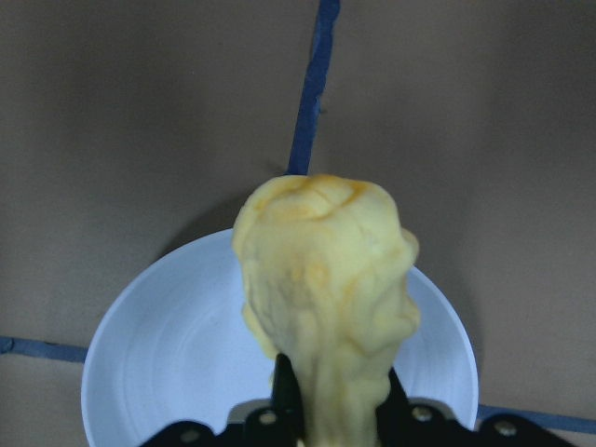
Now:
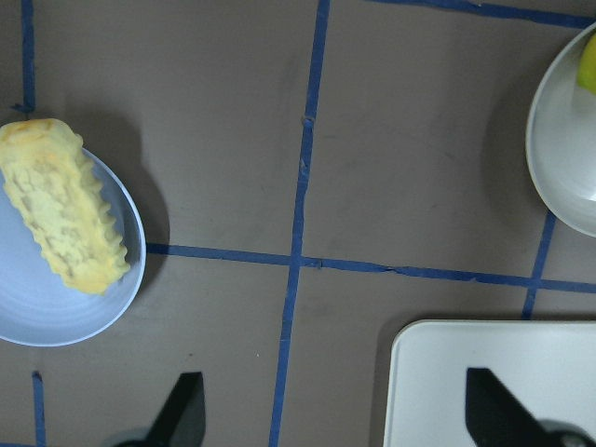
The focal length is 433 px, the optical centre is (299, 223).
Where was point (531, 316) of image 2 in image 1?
out of view
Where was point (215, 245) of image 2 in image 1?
[542, 406]
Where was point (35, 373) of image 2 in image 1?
out of view
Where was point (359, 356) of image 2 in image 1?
out of view
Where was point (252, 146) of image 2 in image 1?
out of view
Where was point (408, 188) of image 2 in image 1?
out of view
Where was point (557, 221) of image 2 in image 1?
out of view
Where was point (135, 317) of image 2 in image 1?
out of view
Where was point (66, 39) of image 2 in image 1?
[385, 66]
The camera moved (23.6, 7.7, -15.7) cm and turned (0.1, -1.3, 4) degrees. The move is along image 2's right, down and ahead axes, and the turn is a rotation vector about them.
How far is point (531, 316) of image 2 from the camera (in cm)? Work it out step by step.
Match in image 1: out of view, so can't triangulate
Depth ≈ 43.4 cm
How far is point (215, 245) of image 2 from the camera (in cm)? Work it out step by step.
Match in image 1: (542, 406)
Lens distortion: small
Without the rotation = (542, 406) rotated by (-0.1, 1.3, -4) degrees = (568, 391)
Shift in x = 568 − 215 = 353 px
Pixels from centre = 568 − 299 = 269 px
Depth = (focal length × move right − pixels from centre × move ahead) ÷ shift = (433 × 23.6 − 269 × (-15.7)) ÷ 353 = (10218.8 − (-4223.3)) ÷ 353 = 14442.1 ÷ 353 = 40.9 cm
